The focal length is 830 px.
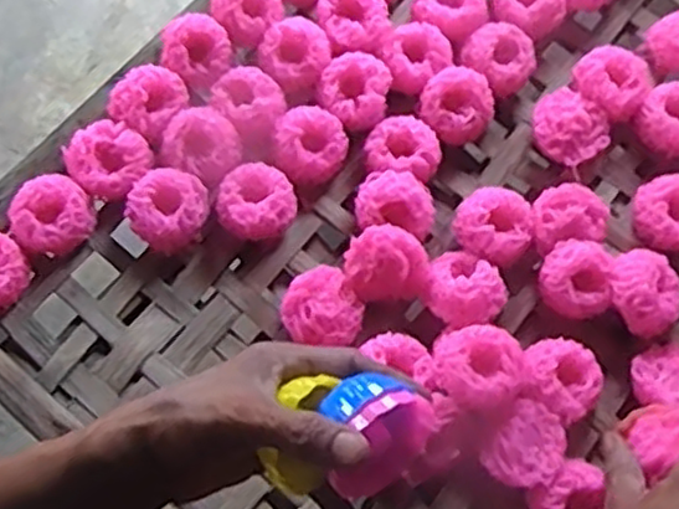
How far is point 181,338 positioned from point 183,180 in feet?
0.346

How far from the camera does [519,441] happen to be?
20.04 inches

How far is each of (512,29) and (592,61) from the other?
6.2cm

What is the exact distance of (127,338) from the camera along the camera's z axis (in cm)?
53.7

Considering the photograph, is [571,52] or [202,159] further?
[571,52]

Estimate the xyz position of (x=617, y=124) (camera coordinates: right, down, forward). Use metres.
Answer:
(0.199, -0.093, 0.605)

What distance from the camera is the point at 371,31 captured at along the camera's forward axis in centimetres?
60.8

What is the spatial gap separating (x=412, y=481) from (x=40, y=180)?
1.015 ft

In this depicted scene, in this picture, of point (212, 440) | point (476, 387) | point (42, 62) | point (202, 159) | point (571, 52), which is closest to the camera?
point (212, 440)

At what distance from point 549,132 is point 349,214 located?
0.152m

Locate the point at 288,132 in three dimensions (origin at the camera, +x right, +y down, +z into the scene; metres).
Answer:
(-0.036, -0.085, 0.578)

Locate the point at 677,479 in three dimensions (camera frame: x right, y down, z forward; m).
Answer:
(0.176, 0.117, 0.441)

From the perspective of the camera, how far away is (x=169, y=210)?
54.8 centimetres

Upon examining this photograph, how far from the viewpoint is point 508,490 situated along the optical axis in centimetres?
51.5

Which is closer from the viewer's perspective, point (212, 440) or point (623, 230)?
point (212, 440)

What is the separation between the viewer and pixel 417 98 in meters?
0.601

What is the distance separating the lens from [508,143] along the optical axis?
0.613m

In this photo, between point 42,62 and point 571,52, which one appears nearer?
point 571,52

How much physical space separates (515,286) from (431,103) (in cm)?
14.2

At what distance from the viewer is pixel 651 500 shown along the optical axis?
1.464 feet

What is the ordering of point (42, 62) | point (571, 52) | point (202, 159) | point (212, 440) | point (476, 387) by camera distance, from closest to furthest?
1. point (212, 440)
2. point (476, 387)
3. point (202, 159)
4. point (571, 52)
5. point (42, 62)

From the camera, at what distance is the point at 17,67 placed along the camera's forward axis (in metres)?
1.619

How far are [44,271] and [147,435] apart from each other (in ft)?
0.660
